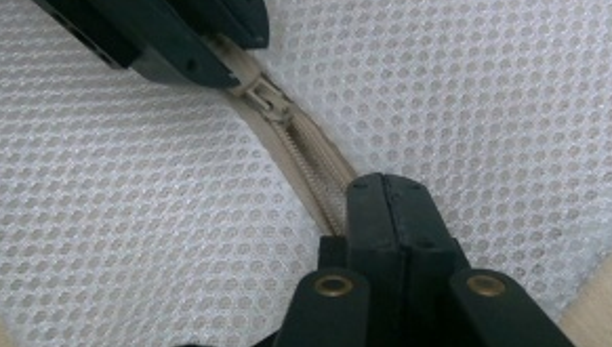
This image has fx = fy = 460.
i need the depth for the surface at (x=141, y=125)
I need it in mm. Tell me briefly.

The distance between the lens and the surface at (x=141, y=125) is 128 mm.

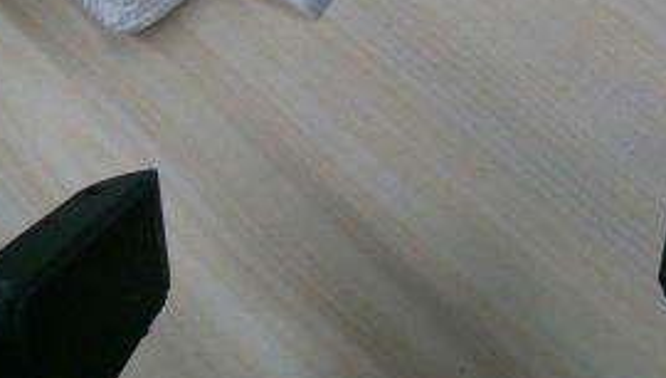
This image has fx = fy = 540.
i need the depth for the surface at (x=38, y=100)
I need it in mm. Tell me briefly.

The distance between the lens and the surface at (x=38, y=100) is 156 mm.

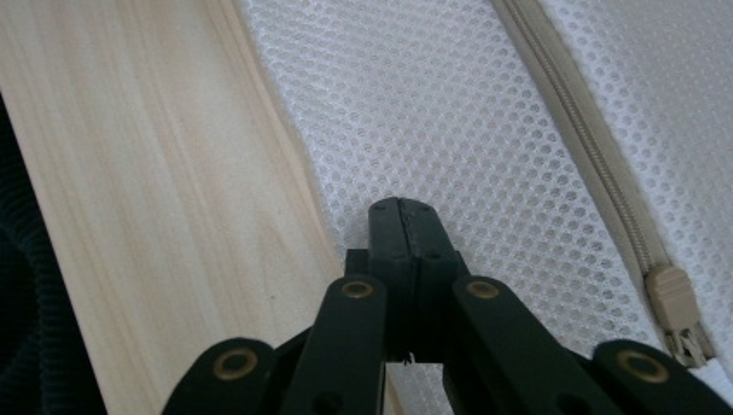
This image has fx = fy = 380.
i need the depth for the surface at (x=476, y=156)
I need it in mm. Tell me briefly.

The distance between the lens and the surface at (x=476, y=156) is 116 mm.

